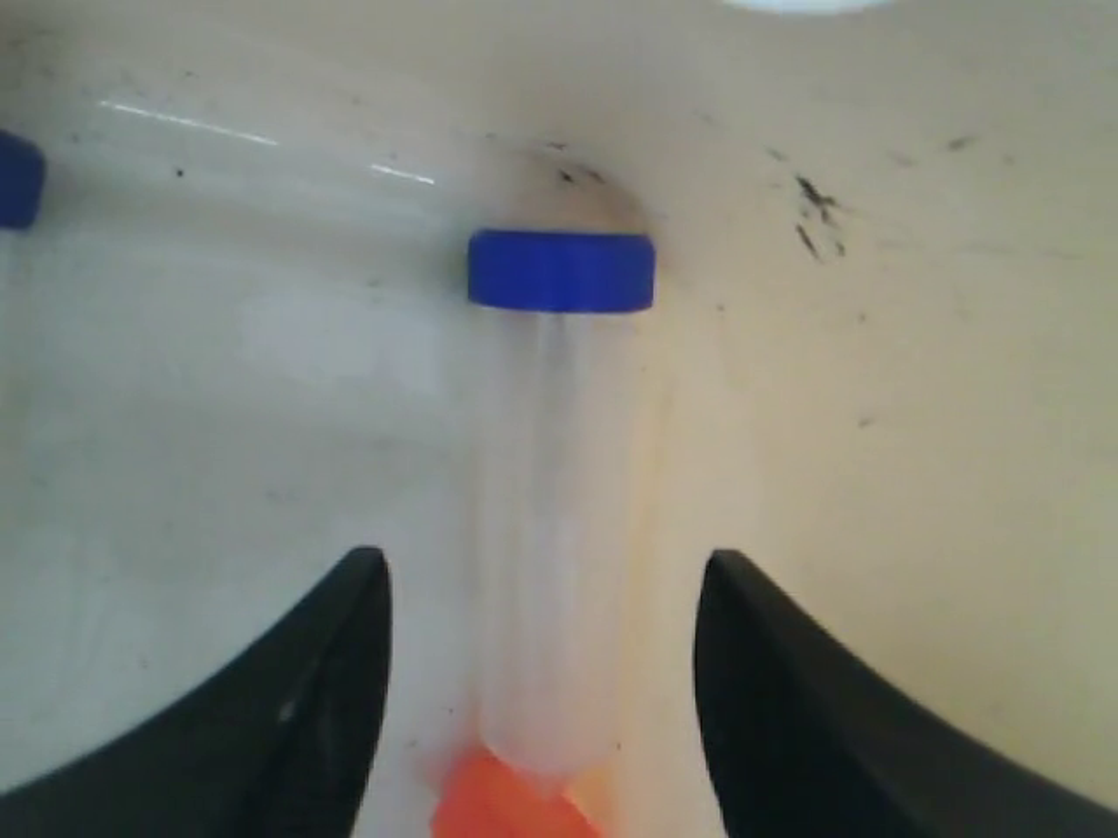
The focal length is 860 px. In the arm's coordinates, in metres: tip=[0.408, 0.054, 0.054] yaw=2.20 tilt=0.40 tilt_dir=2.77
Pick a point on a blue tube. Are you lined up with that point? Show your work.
Blue tube: pixel (559, 437)
Where the gripper would land: (456, 505)
Offset right in the picture ~ 0.021 m
Offset up in the picture ~ 0.013 m
Picture right, in the arm's axes = (cos(yaw), sin(yaw)) = (cos(2.20), sin(2.20)) = (-0.589, 0.808)
Picture up, in the arm's axes = (-sin(yaw), cos(yaw)) = (-0.808, -0.589)
Move = offset right * picture right + offset up * picture up = 0.021 * (-0.589, 0.808) + 0.013 * (-0.808, -0.589) = (-0.023, 0.009) m
New position = tip + move = (0.408, 0.054) + (-0.023, 0.009) = (0.385, 0.063) m
Distance to move = sqrt((-0.023)**2 + 0.009**2) = 0.025 m
Lined up (within 0.02 m)? 0.025 >= 0.02, so no
